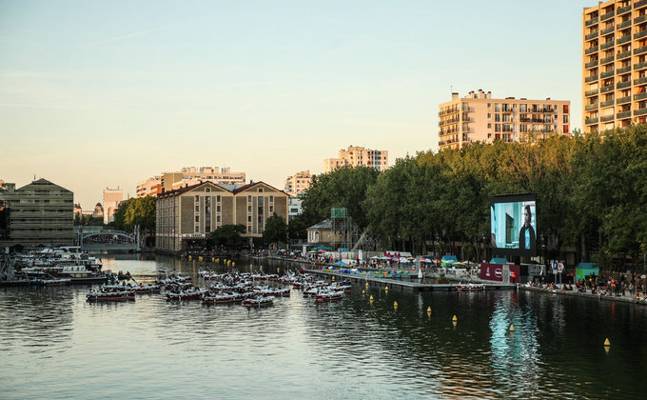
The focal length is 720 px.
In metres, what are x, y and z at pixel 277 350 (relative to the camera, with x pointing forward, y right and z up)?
(56.34, -3.59, -11.74)

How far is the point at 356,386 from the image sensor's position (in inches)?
1789

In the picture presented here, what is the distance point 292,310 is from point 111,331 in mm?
20621

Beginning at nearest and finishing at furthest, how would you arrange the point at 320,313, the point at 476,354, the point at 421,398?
1. the point at 421,398
2. the point at 476,354
3. the point at 320,313

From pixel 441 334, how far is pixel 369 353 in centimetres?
1049

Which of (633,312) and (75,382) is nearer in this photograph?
(75,382)

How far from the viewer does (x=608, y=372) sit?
1891 inches

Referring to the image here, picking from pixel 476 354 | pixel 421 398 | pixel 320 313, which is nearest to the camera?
pixel 421 398

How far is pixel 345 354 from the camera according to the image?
179 ft

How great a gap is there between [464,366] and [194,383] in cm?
1856

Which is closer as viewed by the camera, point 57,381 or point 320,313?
point 57,381

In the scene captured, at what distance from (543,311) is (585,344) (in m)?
17.1

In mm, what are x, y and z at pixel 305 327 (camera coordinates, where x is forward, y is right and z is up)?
(67688, -1646, -11878)

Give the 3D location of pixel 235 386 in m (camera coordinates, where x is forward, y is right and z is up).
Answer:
(45.88, -5.58, -11.79)

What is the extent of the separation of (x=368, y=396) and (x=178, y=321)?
110 feet

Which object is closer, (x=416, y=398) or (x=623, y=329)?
(x=416, y=398)

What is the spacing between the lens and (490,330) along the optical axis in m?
64.8

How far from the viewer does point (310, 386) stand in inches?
1800

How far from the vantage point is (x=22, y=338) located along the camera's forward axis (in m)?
61.9

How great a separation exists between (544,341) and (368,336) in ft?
47.6

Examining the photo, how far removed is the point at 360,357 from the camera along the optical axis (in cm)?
5344

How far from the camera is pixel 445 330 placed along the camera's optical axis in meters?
64.7

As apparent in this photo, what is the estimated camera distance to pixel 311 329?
6656cm
